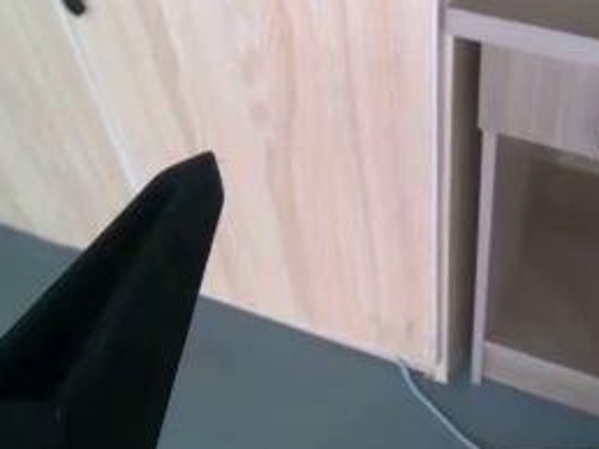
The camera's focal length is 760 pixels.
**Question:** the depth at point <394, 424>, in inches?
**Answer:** Approximately 36.7 in

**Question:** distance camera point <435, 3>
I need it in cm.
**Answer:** Approximately 54.4 cm

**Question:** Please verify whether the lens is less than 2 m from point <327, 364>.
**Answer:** Yes

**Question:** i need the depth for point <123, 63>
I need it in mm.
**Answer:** Approximately 749 mm

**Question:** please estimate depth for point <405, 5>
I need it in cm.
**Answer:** Approximately 55.7 cm

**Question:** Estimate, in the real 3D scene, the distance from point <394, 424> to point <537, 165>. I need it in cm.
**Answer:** Approximately 36.0 cm

